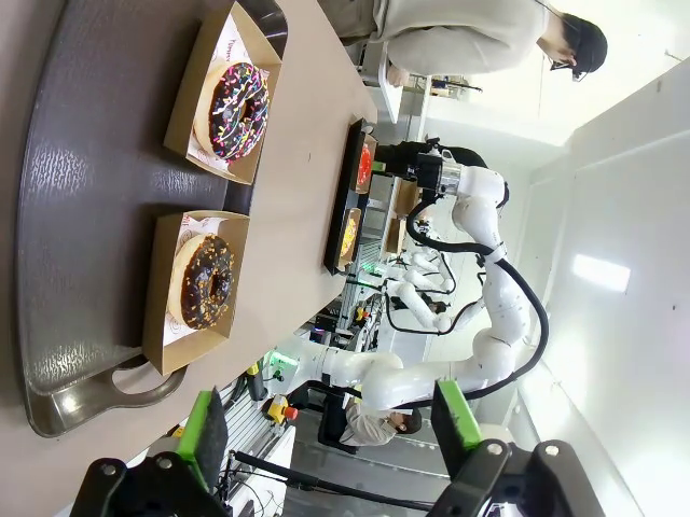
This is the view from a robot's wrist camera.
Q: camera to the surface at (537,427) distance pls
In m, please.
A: Roughly 3.32m.
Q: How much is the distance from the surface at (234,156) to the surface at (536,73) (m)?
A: Just about 4.25m.
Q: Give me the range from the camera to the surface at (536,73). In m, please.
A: About 3.42m.
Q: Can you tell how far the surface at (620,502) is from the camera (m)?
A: Roughly 1.68m.
